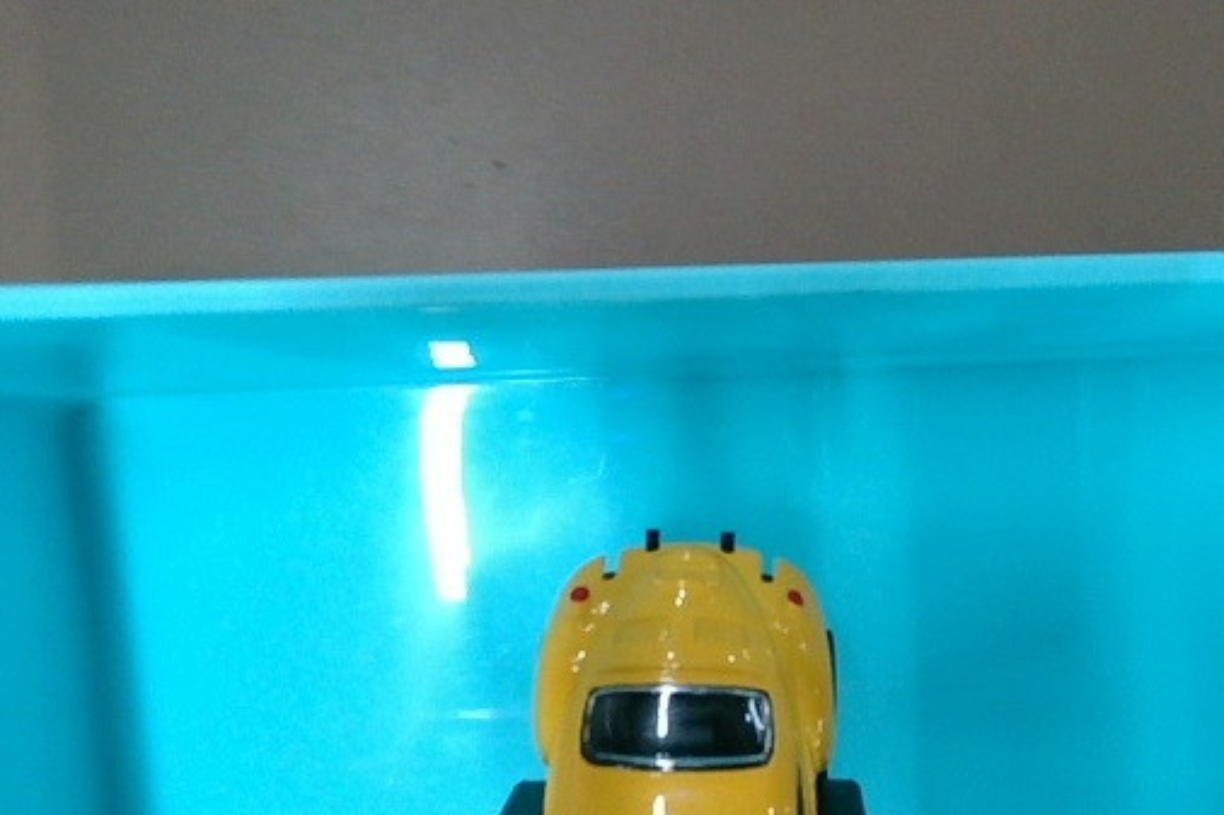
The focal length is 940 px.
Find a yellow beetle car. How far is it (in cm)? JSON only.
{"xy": [678, 808], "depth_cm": 12.9}
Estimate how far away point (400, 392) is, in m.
0.217
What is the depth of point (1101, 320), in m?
0.176
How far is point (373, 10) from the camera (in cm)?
21.3
